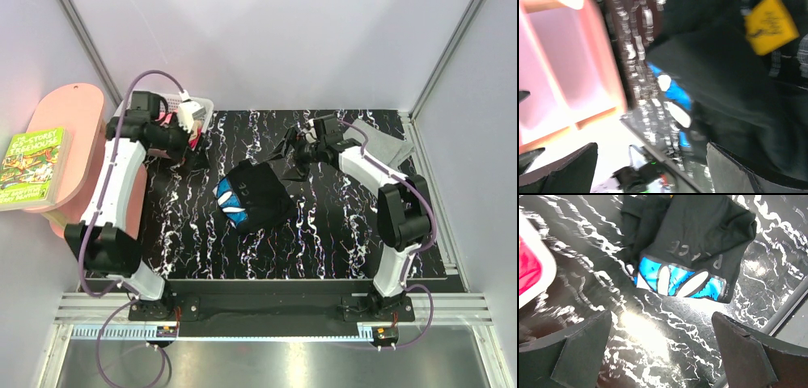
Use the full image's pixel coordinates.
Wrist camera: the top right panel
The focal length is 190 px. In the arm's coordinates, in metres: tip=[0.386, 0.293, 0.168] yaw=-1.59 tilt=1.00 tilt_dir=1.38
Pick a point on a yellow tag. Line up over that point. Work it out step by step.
Yellow tag: pixel (771, 24)
Where the gripper would land: (728, 105)
Error right in the picture ≈ -0.018 m, after correcting for the viewing angle (in raw pixels, the point is right of the landing spot)
Error up in the picture ≈ 0.061 m
Picture right, in the arm's axes = (cos(yaw), sin(yaw)) = (cos(-1.59), sin(-1.59)) = (-0.019, -1.000)
Picture up, in the arm's axes = (-sin(yaw), cos(yaw)) = (1.000, -0.019)
Move = error right · picture right + error up · picture up = -0.018 · (-0.019, -1.000) + 0.061 · (1.000, -0.019) = (0.061, 0.017) m
Goal = tip + move = (0.386, 0.293) + (0.061, 0.017) = (0.447, 0.310) m
Length of the move = √(0.061² + 0.017²) = 0.063 m
Lined up before moving (within 0.02 m)? 0.063 ≥ 0.02, so no
